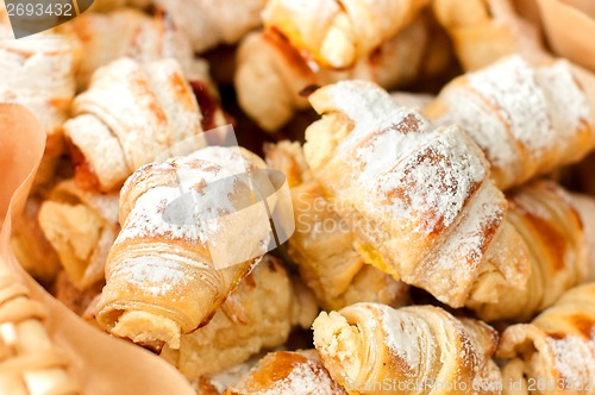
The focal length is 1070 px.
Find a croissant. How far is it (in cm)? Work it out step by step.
Pixel: (413, 195)
Edge pixels: (313, 93), (508, 290)
Span in pixels = sqrt((508 - 313)^2 + (290 - 93)^2) = 277 px
Real span ≈ 7.5 cm
Distance = focal length * real span / span in pixels = 1070 * 7.5 / 277 = 29.0 cm
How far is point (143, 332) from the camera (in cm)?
27.2
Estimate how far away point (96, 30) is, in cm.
34.4
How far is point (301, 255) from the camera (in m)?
0.311
